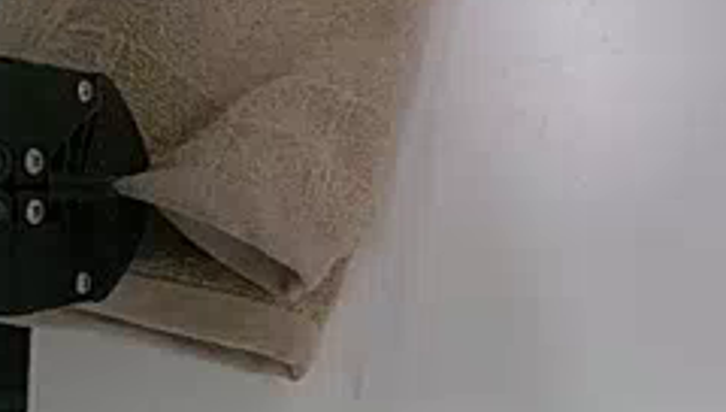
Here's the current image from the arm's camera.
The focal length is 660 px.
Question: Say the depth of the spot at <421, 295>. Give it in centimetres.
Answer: 23.7 centimeters.

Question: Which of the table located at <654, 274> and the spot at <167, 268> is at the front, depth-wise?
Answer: The spot at <167, 268>.

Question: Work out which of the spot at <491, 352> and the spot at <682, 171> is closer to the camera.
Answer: The spot at <491, 352>.

